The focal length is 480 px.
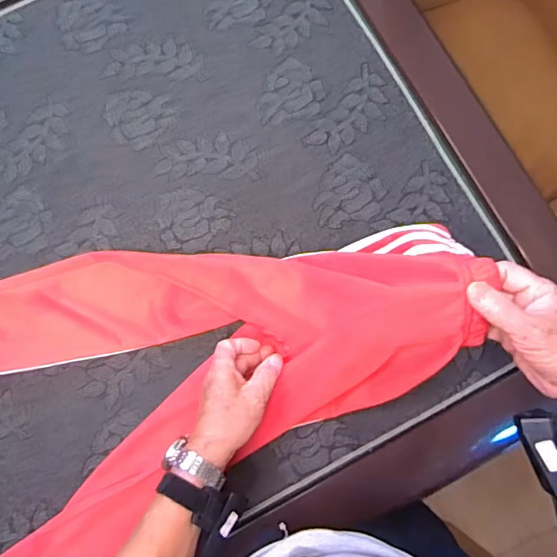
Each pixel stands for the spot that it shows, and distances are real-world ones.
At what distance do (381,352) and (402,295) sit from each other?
70 mm

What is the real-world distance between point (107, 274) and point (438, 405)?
0.46 metres

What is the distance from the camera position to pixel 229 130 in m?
0.67

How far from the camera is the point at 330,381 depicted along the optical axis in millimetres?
563

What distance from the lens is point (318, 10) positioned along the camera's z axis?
70.4 centimetres

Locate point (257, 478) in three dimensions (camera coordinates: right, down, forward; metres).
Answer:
(-0.031, 0.248, 0.605)

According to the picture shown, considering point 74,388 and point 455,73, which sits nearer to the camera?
point 74,388

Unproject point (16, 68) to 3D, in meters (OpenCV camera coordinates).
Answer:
(-0.390, -0.312, 0.654)

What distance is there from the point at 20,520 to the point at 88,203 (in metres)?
0.41

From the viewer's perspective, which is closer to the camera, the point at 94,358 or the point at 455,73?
the point at 94,358

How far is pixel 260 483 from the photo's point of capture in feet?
1.98

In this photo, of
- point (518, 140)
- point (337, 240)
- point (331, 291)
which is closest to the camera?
point (331, 291)

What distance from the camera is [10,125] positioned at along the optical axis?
25.16 inches

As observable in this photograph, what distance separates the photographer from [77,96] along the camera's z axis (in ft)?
2.15

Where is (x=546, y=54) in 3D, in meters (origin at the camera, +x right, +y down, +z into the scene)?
(0.541, -0.464, 1.030)

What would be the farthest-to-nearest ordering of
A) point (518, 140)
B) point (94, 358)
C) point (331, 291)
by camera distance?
point (518, 140)
point (94, 358)
point (331, 291)

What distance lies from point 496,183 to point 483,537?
999 millimetres

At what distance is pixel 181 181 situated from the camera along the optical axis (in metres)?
0.65

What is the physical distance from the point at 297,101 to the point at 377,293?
33.0 cm

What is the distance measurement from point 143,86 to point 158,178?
0.470ft

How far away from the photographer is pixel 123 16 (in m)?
0.68

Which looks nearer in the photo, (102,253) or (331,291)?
(331,291)

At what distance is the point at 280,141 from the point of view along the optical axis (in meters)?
0.68
